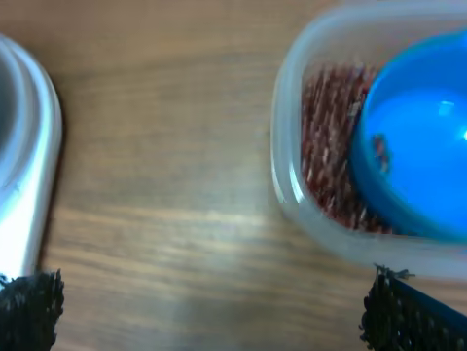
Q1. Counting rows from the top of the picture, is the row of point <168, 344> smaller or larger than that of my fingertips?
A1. The row number is larger for point <168, 344>.

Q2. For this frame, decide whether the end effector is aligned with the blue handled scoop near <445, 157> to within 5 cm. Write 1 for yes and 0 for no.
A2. 0

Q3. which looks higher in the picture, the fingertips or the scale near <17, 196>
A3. In the picture, the scale near <17, 196> appears higher than the fingertips.

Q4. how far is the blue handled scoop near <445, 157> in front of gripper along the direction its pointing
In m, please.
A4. 0.080 m along the approach axis.

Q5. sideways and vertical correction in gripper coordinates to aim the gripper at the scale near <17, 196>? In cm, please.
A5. It's 12.6 cm to the left and 2.3 cm down.

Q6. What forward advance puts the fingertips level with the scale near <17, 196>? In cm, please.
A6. Approx. 10.0 cm.

